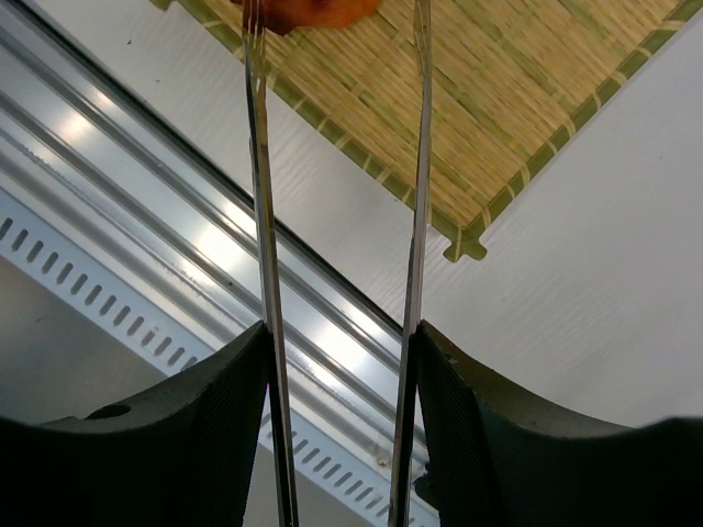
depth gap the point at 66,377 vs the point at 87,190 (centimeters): 4.0
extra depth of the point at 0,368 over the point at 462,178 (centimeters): 5.7
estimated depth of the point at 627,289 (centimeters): 26.9
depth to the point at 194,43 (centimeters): 23.4
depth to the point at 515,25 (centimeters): 22.2
